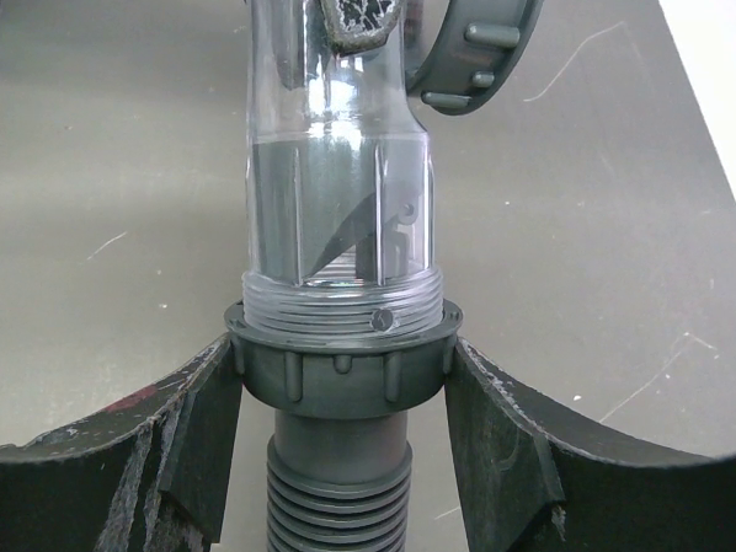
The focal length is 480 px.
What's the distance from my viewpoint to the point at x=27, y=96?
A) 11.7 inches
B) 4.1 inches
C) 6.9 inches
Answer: A
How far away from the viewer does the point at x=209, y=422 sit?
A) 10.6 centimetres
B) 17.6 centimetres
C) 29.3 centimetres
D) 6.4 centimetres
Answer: A
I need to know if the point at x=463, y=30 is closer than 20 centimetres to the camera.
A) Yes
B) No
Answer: A
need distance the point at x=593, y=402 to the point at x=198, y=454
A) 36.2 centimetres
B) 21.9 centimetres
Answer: A
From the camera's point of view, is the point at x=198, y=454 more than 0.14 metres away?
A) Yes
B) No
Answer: B
